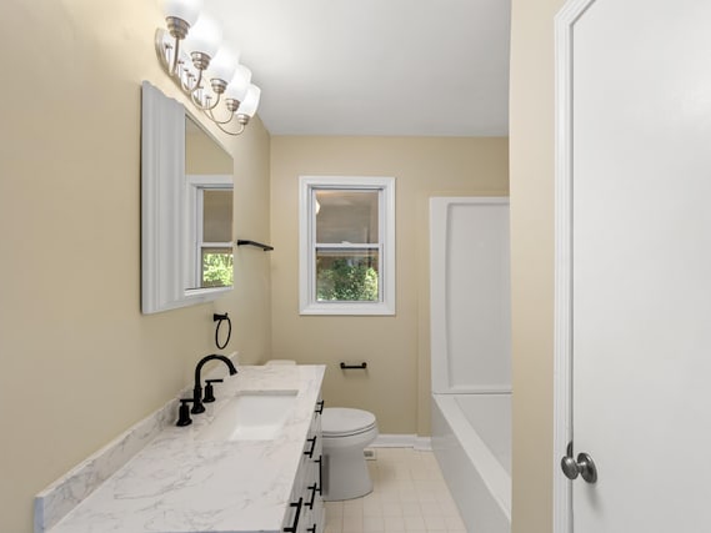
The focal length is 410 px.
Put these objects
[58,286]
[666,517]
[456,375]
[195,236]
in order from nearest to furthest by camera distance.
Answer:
[666,517] → [58,286] → [195,236] → [456,375]

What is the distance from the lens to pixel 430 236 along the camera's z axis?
309 cm

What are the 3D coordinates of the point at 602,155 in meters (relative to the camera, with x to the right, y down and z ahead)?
(0.53, -0.24, 0.86)

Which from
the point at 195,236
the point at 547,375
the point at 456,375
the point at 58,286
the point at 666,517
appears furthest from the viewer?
the point at 456,375

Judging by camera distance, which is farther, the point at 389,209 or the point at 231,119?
the point at 389,209

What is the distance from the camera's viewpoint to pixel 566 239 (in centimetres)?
99

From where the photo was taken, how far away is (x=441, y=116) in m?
2.75

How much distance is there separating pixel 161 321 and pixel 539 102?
137cm

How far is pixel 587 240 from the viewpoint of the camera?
0.92 m

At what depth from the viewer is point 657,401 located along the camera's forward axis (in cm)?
71

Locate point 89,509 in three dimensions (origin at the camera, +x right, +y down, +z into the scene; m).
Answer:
(-0.59, 0.54, 0.91)

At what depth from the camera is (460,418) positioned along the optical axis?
2.62 meters

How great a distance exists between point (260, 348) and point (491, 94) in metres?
2.18

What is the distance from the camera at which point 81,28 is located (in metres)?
0.97

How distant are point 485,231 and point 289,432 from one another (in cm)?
236

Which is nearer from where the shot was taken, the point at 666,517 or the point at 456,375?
the point at 666,517

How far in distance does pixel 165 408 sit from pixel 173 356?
0.60ft

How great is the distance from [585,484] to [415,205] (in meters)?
2.42

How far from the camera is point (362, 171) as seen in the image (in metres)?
3.12

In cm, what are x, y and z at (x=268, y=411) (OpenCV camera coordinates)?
(-36, 60, 170)

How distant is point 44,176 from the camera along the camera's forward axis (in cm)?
85

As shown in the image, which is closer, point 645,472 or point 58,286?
point 645,472

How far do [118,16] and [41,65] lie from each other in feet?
1.24
